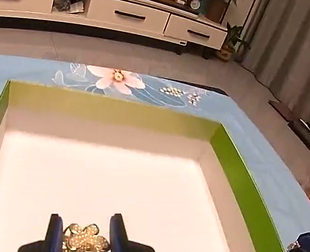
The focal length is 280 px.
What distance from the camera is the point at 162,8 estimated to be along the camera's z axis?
1.92m

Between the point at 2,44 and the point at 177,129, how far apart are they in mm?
1457

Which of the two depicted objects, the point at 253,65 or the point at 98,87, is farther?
the point at 253,65

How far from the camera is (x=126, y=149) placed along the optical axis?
1.197 ft

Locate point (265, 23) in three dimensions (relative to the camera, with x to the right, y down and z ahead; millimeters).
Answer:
(1175, -1036, 2585)

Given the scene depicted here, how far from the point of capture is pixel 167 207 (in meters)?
0.32

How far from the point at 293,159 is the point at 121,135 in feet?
5.41

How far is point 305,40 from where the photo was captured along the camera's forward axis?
2.19 m

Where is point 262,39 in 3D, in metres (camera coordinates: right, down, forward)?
(1.140, -0.876, 2.629)

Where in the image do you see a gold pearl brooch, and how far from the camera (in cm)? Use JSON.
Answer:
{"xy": [83, 248], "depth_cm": 11.3}

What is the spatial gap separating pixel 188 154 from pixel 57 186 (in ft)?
0.64

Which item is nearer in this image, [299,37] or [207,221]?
[207,221]

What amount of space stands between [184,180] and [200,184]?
0.95 inches

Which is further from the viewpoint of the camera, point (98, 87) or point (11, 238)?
point (98, 87)

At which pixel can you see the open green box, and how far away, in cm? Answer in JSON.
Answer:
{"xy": [240, 176], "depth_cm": 31.8}

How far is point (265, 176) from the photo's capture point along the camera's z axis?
1.530 feet

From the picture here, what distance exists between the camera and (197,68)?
2215 millimetres

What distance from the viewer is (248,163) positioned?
0.47 metres

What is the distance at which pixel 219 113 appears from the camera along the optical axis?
1.906 feet
